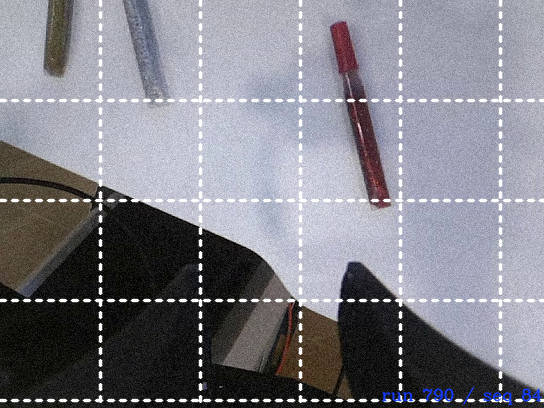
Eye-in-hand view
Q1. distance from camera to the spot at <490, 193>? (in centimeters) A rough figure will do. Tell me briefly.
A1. It's roughly 29 cm from the lens.

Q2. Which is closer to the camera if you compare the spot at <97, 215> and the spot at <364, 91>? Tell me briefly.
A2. The spot at <364, 91> sits closer.

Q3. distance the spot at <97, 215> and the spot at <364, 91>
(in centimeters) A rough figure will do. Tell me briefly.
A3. The distance is about 59 cm.

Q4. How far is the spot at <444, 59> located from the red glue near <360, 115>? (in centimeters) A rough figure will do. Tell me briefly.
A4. I'd say 7 cm.

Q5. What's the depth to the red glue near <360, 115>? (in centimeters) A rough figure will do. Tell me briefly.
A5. Estimated at 29 cm.

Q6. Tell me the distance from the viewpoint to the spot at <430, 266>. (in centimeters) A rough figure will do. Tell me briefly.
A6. The spot at <430, 266> sits about 30 cm away.

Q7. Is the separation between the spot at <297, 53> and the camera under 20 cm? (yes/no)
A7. No.

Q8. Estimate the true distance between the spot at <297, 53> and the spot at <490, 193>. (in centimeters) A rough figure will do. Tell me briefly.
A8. About 17 cm apart.

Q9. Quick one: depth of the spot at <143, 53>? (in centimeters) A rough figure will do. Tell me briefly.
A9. The spot at <143, 53> sits about 30 cm away.

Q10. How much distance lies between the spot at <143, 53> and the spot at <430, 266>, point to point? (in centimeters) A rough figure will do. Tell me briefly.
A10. I get 26 cm.

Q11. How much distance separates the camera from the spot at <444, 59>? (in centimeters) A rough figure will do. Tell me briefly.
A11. 28 cm, roughly.

